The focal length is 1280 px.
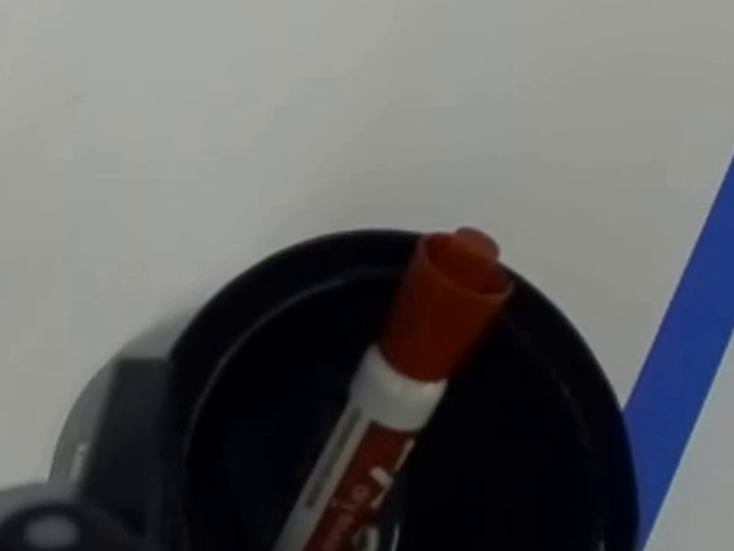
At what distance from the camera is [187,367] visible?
222 mm

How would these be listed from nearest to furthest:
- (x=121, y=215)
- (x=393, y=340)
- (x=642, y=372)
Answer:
(x=393, y=340) < (x=121, y=215) < (x=642, y=372)

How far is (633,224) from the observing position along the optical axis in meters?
0.388

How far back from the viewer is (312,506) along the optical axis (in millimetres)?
255

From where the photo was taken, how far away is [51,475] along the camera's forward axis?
0.979ft

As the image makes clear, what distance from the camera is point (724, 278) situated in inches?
15.79

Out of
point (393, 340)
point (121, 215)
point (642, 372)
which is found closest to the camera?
point (393, 340)

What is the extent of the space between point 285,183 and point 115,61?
0.179 feet

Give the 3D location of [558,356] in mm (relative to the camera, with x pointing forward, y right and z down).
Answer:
(257, 38, 16)

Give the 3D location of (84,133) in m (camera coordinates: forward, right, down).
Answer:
(0.315, -0.071, -0.036)

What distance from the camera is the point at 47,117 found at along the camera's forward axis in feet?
1.023

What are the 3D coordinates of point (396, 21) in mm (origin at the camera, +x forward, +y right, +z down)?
(362, 8, -72)

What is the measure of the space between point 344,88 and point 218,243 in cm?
5.8

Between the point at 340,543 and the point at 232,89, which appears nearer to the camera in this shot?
the point at 340,543

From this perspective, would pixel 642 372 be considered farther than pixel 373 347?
Yes

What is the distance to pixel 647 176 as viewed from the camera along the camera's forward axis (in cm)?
39.4

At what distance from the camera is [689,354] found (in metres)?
0.391

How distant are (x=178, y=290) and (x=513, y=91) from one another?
12.0 cm

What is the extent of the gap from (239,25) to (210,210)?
0.169 ft

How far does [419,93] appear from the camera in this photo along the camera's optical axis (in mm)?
362

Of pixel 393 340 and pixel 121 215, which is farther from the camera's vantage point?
pixel 121 215

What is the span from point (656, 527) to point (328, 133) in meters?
0.148
